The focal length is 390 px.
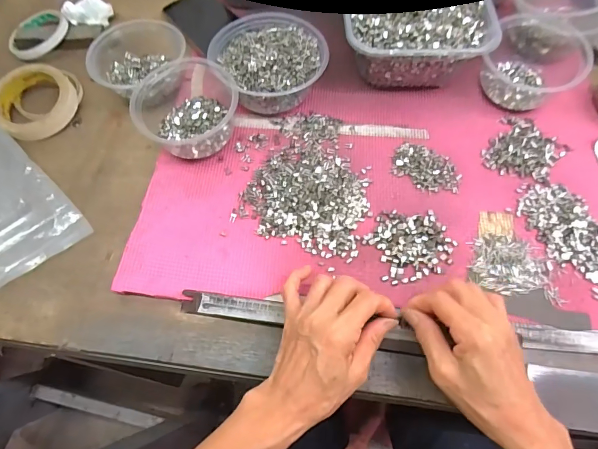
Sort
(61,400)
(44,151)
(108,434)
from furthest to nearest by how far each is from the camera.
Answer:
1. (108,434)
2. (61,400)
3. (44,151)

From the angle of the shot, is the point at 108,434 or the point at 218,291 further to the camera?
the point at 108,434

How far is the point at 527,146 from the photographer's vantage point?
448 millimetres

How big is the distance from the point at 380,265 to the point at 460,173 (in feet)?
0.49

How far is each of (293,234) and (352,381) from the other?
0.16m

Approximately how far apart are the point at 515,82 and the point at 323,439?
0.51m

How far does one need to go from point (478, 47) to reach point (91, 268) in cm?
48.8

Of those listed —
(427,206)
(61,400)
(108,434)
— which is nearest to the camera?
(427,206)

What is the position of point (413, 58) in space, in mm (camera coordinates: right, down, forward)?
(128, -186, 440)

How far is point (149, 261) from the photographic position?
39.4 cm

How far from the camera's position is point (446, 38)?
441mm

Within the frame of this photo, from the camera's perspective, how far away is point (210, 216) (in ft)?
1.38

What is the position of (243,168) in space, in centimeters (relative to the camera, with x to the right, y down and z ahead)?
(-6.4, -6.4, 44.8)

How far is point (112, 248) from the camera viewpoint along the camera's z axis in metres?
0.42

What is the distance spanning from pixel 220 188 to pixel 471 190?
0.915 ft

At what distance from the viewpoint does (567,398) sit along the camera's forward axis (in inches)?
13.75

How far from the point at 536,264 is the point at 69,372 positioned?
115.7cm

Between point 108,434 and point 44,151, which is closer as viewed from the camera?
point 44,151

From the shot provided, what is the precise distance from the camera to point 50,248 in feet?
1.35

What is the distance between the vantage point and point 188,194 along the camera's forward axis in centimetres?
43.2

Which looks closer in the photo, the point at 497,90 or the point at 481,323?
the point at 481,323

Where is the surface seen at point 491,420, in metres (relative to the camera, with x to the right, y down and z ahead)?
(0.138, 0.140, 0.281)

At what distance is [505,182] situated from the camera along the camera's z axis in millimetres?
440
